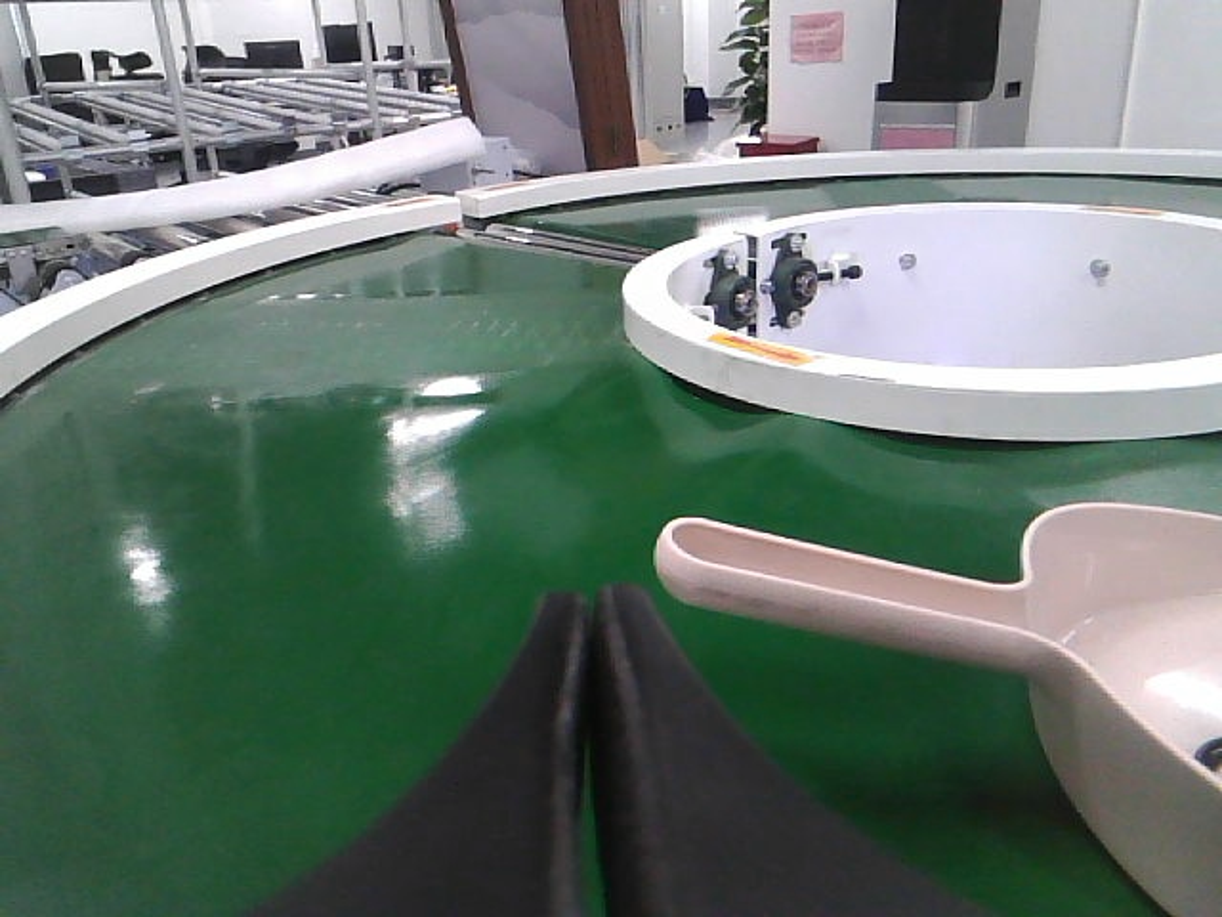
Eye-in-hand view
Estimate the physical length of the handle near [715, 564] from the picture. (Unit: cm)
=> 12.1 cm.
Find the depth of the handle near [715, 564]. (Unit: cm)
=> 27.9 cm.
